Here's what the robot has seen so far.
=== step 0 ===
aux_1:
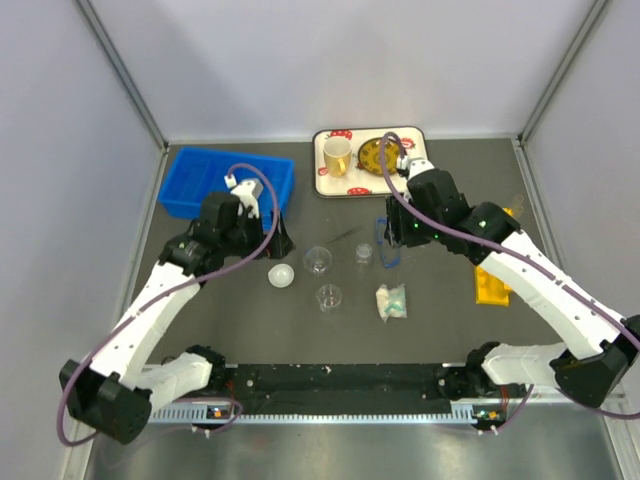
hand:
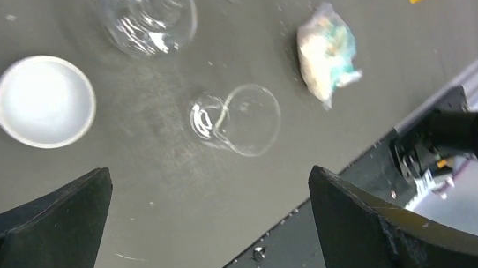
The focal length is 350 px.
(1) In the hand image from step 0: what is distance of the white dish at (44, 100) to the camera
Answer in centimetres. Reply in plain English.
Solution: It's roughly 24.7 cm from the lens.
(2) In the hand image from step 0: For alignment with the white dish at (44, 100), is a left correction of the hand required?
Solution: yep
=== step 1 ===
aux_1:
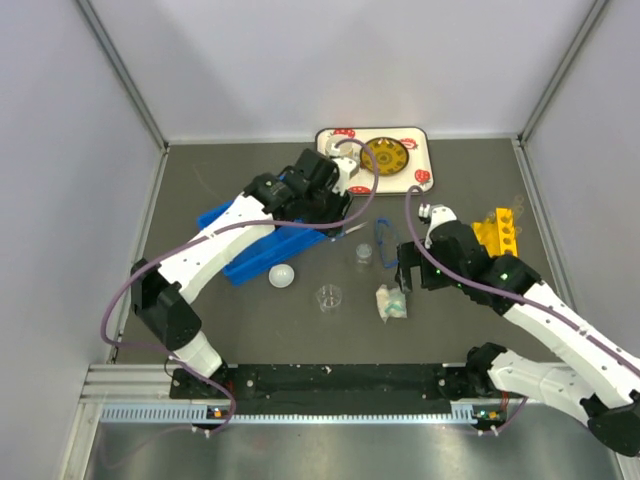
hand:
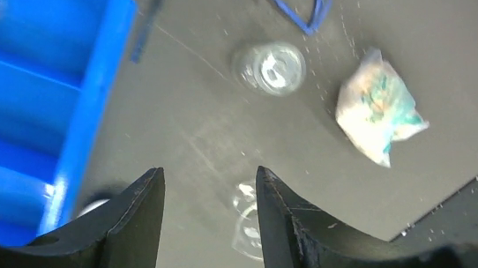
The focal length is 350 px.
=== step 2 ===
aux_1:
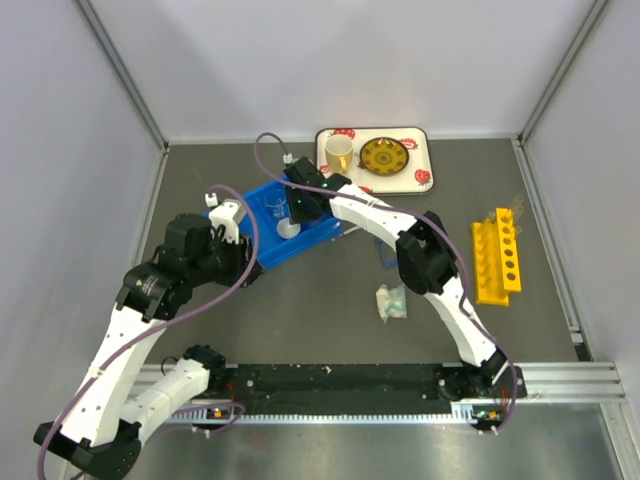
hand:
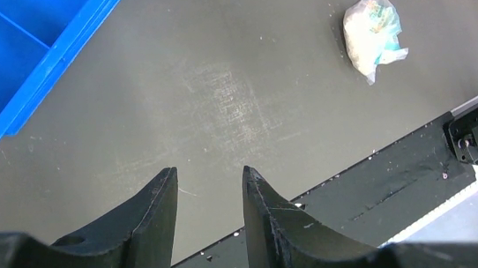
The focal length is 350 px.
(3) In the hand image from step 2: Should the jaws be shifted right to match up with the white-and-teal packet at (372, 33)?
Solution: yep
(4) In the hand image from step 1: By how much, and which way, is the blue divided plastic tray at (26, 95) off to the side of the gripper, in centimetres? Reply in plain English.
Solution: 17.4 cm to the left.
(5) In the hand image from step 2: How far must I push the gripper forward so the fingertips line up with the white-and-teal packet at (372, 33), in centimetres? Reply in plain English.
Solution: It's 26.1 cm.
